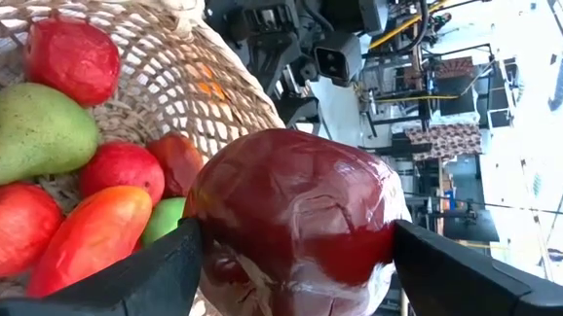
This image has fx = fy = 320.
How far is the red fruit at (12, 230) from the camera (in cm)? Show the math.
Physical size ≈ 6.9 cm
Edges: (12, 184), (12, 275)
Apparent size = 275 − 184 = 91 px
Distance from the camera = focal length × physical size ÷ apparent size = 320 × 6.9 ÷ 91 = 24.3 cm
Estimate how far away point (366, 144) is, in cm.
490.0
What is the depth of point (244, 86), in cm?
25.3
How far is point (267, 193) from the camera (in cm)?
9.3
